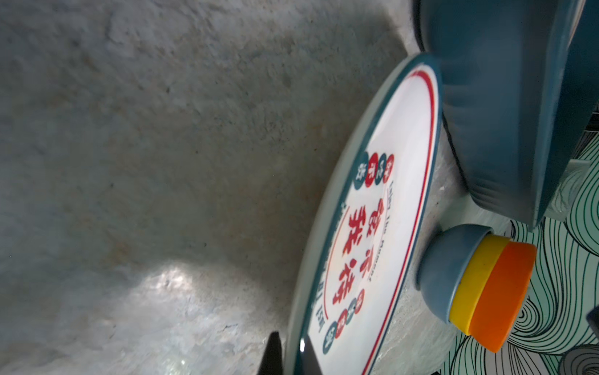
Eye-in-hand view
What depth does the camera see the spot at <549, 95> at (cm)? 13.0 centimetres
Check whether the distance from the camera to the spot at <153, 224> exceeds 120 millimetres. No
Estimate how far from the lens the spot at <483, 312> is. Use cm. 23.9 centimetres
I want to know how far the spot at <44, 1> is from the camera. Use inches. 2.4 inches
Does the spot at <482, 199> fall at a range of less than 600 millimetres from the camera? Yes
